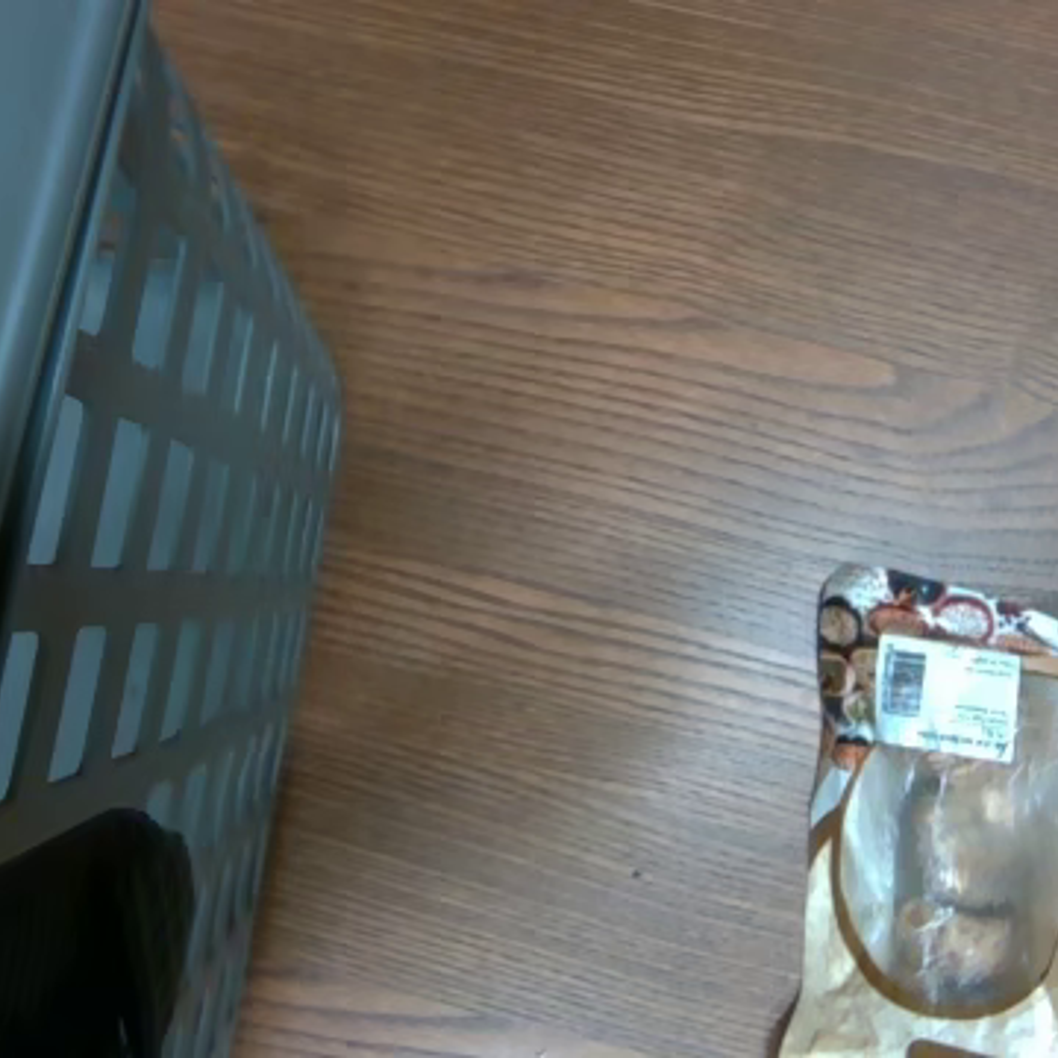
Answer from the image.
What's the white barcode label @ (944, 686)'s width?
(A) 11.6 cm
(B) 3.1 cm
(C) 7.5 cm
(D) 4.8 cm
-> D
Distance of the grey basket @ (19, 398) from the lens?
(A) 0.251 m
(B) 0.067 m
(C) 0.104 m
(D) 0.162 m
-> C
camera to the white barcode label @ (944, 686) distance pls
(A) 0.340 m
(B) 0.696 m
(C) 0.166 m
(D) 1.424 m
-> A
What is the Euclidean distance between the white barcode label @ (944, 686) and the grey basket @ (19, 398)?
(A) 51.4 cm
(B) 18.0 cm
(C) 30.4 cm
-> C
